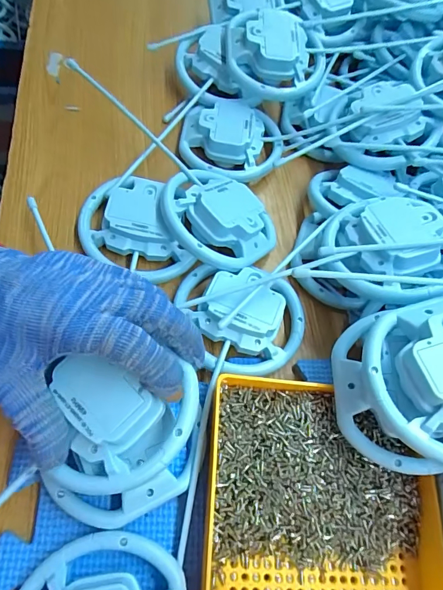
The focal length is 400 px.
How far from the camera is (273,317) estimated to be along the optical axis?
0.300m

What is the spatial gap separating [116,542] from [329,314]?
0.770ft

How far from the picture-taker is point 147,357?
8.20 inches

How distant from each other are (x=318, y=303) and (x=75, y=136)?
0.278 m

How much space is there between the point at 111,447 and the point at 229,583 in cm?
11.3

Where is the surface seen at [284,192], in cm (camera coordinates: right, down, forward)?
(6.4, -10.3, 41.0)

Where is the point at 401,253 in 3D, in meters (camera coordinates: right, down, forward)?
(0.127, -0.029, 0.280)

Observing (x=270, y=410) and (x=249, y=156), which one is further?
(x=249, y=156)

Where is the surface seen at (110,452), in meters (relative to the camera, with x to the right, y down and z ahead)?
(-0.061, 0.086, 0.216)

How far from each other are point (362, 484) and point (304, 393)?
6.8 cm

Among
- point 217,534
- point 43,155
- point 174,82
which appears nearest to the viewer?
point 217,534

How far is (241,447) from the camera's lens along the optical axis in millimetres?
251

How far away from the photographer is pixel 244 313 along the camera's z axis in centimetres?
29.9

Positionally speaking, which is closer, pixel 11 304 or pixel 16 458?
pixel 11 304

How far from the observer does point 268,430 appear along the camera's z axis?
0.844 ft

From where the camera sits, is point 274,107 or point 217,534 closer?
point 217,534

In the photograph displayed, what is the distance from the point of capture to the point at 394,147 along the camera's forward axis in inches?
14.69

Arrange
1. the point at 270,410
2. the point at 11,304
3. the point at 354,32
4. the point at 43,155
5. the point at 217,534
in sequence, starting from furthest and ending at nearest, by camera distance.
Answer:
1. the point at 354,32
2. the point at 43,155
3. the point at 270,410
4. the point at 217,534
5. the point at 11,304

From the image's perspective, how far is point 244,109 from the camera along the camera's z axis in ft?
1.330

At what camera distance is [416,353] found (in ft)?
0.721

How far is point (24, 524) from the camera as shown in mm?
243

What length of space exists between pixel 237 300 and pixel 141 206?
0.368 ft

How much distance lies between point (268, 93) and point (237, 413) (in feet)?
1.017
